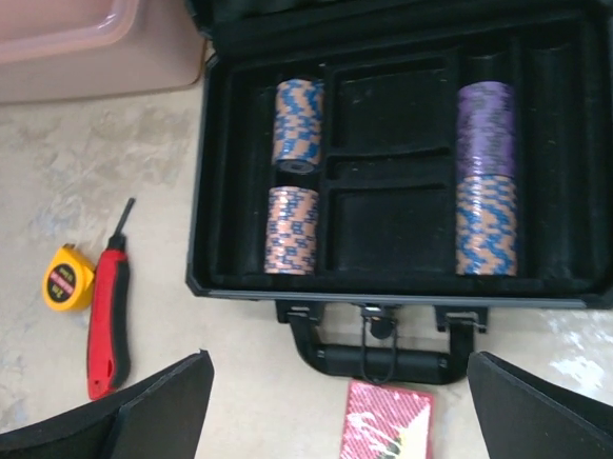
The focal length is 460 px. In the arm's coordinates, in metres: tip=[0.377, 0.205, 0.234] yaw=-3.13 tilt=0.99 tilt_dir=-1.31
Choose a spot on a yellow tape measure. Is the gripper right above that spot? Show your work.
Yellow tape measure: pixel (67, 286)
Where the gripper would land: (441, 348)
Gap right in the picture ≈ -0.363 m
Gap up in the picture ≈ 0.062 m
Picture right, in the arm's axes = (cos(yaw), sin(yaw)) = (cos(-3.13), sin(-3.13)) = (-1.000, -0.012)
Picture up, in the arm's axes = (-sin(yaw), cos(yaw)) = (0.012, -1.000)
Move = gap right × picture right + gap up × picture up = -0.363 × (-1.000, -0.012) + 0.062 × (0.012, -1.000) = (0.364, -0.058) m
Target = tip + move = (0.377, 0.205) + (0.364, -0.058) = (0.741, 0.147) m
Distance to move = √(0.364² + (-0.058)²) = 0.369 m
Lined up (within 0.02 m)? 0.369 ≥ 0.02, so no
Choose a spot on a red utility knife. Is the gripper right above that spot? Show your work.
Red utility knife: pixel (107, 328)
Where the gripper would land: (441, 348)
Gap right in the picture ≈ -0.309 m
Gap up in the picture ≈ 0.020 m
Picture right, in the arm's axes = (cos(yaw), sin(yaw)) = (cos(-3.13), sin(-3.13)) = (-1.000, -0.012)
Picture up, in the arm's axes = (-sin(yaw), cos(yaw)) = (0.012, -1.000)
Move = gap right × picture right + gap up × picture up = -0.309 × (-1.000, -0.012) + 0.020 × (0.012, -1.000) = (0.309, -0.016) m
Target = tip + move = (0.377, 0.205) + (0.309, -0.016) = (0.686, 0.189) m
Distance to move = √(0.309² + (-0.016)²) = 0.309 m
Lined up (within 0.02 m)? 0.309 ≥ 0.02, so no
